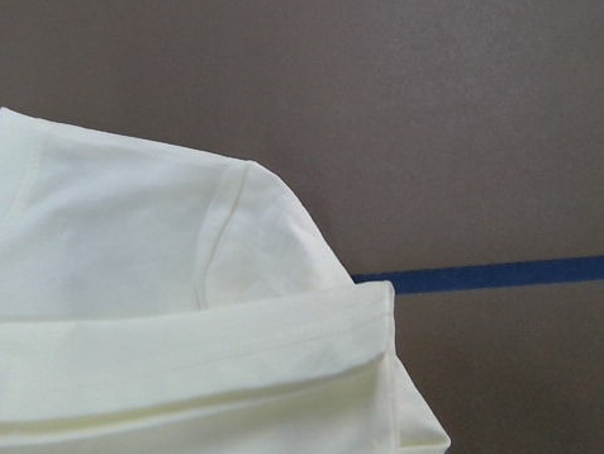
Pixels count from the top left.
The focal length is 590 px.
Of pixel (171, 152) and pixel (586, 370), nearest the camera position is pixel (586, 370).
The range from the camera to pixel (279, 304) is 249 millimetres.
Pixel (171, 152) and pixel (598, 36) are 209 millimetres apart.
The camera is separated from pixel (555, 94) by 266 millimetres.
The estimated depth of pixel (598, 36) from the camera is 270 millimetres.
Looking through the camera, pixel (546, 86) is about 267 millimetres away.
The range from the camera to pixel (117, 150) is 286 millimetres.
